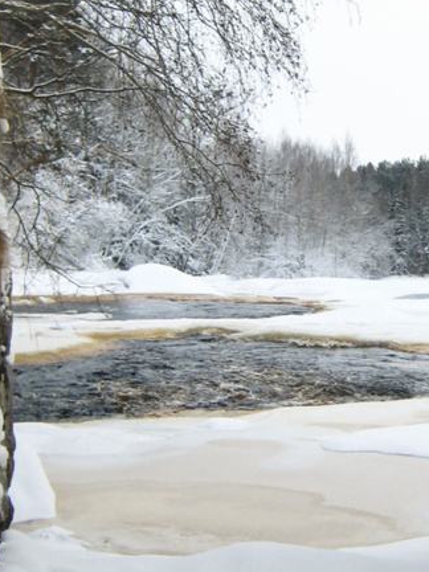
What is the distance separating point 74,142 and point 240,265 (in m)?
34.1

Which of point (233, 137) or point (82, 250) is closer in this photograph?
point (233, 137)

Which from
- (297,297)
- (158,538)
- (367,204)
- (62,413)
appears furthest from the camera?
(367,204)

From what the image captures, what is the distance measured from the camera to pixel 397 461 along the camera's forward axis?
23.5 ft

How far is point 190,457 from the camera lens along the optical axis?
24.3 feet

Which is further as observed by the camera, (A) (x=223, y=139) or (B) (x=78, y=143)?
(B) (x=78, y=143)

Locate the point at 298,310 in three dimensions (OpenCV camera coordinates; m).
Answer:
(2.51, 0.73, 23.74)

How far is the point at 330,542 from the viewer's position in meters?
5.15

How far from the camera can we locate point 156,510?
5826mm

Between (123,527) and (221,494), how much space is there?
1.06 m

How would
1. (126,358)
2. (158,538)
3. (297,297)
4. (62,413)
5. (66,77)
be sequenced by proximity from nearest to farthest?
1. (158,538)
2. (66,77)
3. (62,413)
4. (126,358)
5. (297,297)

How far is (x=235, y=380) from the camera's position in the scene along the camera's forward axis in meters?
12.0

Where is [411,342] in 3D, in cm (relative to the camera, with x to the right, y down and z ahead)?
(383, 110, 1538)

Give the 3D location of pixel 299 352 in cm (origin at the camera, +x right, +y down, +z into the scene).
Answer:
(157, 122, 1458)

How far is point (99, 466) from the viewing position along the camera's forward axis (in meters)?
7.11

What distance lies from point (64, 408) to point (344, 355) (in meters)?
5.82

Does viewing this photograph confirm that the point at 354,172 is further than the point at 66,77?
Yes

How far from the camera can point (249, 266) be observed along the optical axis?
41423 millimetres

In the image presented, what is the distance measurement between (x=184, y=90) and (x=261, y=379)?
7.09 meters

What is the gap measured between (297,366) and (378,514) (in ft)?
24.3

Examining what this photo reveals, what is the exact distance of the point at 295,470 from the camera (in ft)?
22.8

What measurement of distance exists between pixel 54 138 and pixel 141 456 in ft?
10.2

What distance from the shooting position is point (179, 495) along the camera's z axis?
620 cm
